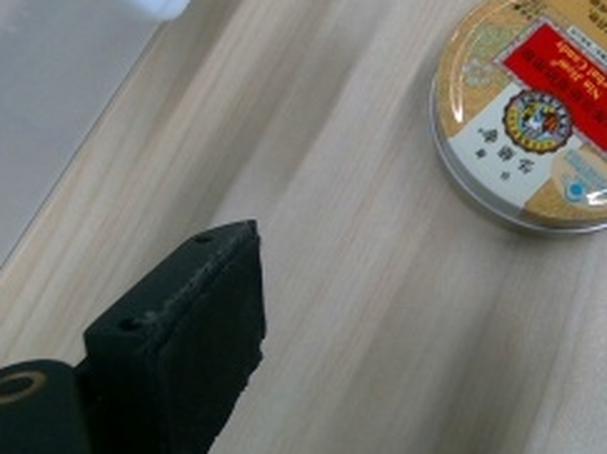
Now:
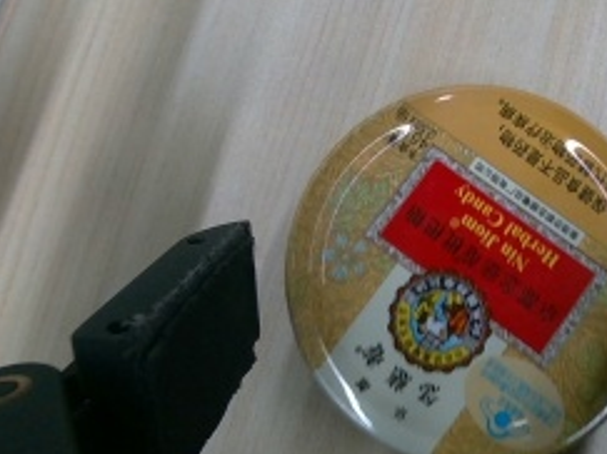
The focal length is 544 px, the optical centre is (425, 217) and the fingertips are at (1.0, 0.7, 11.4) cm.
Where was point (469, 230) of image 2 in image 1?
[562, 68]
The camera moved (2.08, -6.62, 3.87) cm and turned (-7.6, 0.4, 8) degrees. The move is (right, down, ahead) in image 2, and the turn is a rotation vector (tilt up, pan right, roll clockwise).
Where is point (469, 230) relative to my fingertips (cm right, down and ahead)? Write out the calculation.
In image 1: (562, 68)
Lens distortion: small
Corrected for the turn = (562, 68) rotated by (7.6, -0.4, -8) degrees = (536, -31)
Parallax in y = -31 − 230 = -261 px
Pixels from centre = -31 − 217 = -248 px
Depth = (focal length × move down − pixels from centre × move ahead) ÷ parallax = (544 × (-6.62) − (-248) × 3.87) ÷ (-261) = (-3601.28 − (-959.76)) ÷ (-261) = -2641.52 ÷ (-261) = 10.1 cm
Right of the camera = (x − centre x) × depth ÷ focal length = (469 − 425) × 10.1 ÷ 544 = 0.8 cm
Down from the camera = (y − centre y) × depth ÷ focal length = (230 − 217) × 10.1 ÷ 544 = 0.2 cm
From the fingertips = (right, down, depth) − fingertips = (0.8, 0.2, 10.1) − (1.0, 0.7, 11.4) = (-0.2, -0.5, -1.3) cm
Between the fingers? yes
